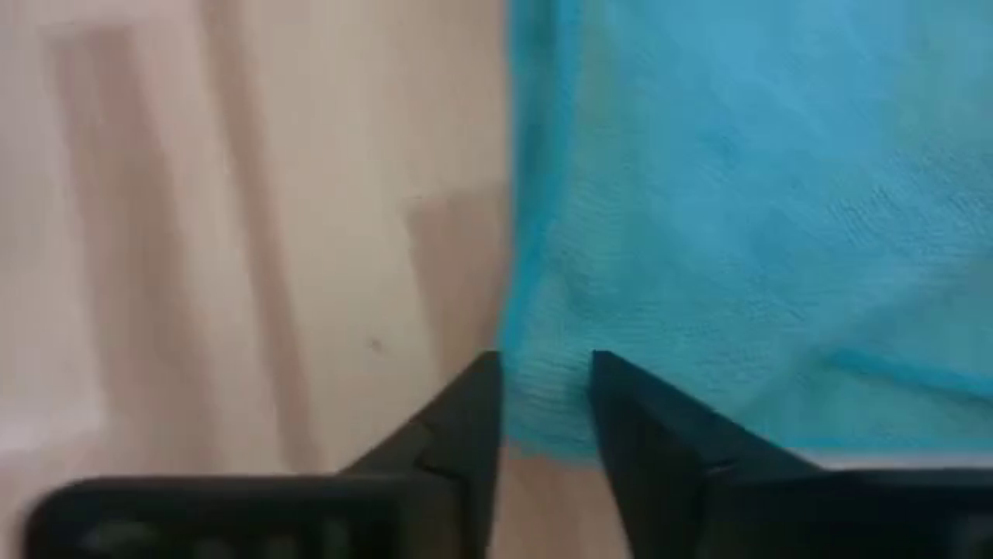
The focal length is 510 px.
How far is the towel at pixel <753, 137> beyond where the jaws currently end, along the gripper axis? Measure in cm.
3.6cm more.
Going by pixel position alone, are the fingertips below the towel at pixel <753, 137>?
Yes.
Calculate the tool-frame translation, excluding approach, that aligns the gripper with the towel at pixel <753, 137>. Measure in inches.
In the gripper's frame, pointing the fingers straight at the towel at pixel <753, 137> calls for a shift of 2.1in to the right and 1.8in up.
